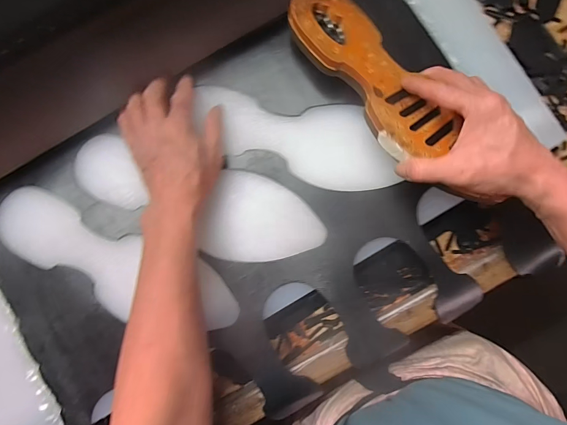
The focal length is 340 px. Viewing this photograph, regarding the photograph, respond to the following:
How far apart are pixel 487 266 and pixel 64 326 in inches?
18.97

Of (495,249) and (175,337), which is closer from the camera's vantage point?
(175,337)

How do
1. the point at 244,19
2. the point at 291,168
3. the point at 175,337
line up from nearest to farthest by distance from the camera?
the point at 175,337
the point at 291,168
the point at 244,19

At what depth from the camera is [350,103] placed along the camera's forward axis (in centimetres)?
40.3

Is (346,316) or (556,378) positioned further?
(556,378)

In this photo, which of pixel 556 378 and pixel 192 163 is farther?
pixel 556 378

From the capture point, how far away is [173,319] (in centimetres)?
30.7

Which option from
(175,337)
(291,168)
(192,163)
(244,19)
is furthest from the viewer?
(244,19)

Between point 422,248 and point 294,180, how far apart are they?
0.16 m

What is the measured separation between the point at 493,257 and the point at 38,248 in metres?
0.52

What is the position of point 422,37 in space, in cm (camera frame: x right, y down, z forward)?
(16.5, -20.6, 40.7)

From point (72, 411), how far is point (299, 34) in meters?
0.48

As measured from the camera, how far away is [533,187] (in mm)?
284

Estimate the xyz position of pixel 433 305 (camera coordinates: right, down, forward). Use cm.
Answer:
(16.8, 10.4, 37.8)

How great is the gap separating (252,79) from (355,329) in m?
0.31

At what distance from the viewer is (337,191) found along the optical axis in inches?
15.45

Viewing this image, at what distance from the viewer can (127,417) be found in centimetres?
27.5

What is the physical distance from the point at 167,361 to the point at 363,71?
0.33 metres

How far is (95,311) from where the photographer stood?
0.39 metres

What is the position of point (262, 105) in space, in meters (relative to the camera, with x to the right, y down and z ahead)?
(-0.024, -0.125, 0.406)

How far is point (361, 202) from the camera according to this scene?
391 millimetres

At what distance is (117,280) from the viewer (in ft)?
1.29

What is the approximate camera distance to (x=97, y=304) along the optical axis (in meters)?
0.39
